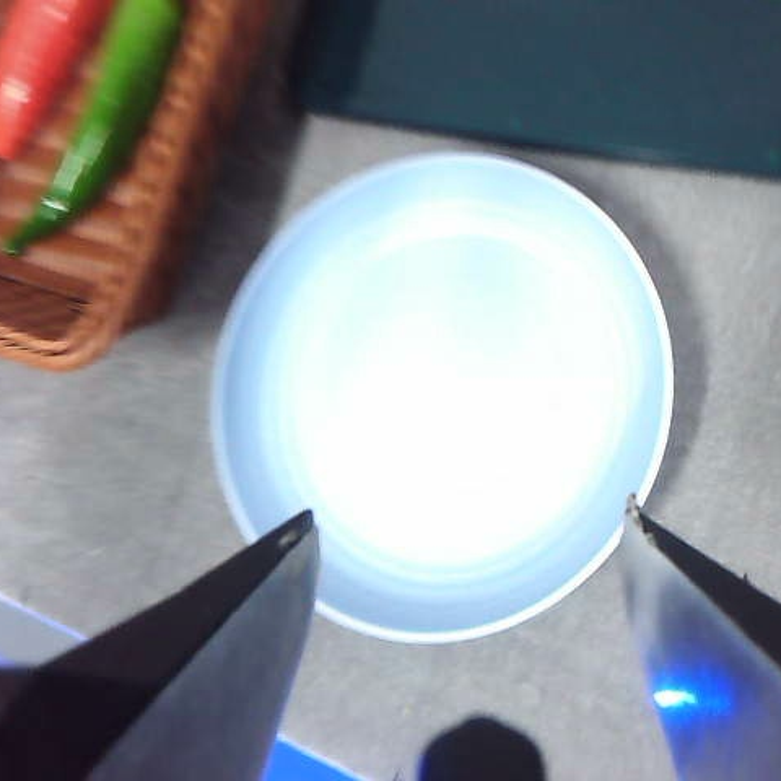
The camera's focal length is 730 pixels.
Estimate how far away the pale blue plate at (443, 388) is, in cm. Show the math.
Actual span ≈ 19.6 cm
Edges: (283, 229), (606, 559)
Apparent span = √((606 - 283)² + (559 - 229)²) = 462 px
Distance = focal length × actual span / apparent span = 730 × 19.6 / 462 = 31.0 cm
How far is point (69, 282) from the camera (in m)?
0.374
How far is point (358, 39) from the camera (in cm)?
35.8
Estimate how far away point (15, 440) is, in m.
0.393
